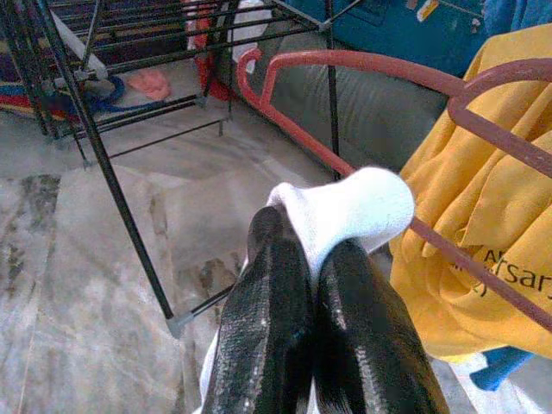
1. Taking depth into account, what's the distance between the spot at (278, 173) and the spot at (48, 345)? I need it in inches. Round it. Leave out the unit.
27
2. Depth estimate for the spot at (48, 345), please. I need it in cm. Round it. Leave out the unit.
67
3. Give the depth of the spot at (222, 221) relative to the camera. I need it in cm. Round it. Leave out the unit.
92
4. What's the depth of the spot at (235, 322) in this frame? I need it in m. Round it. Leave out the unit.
0.06
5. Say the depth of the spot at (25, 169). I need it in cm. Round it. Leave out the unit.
95
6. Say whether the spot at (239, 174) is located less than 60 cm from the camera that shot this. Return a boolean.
false
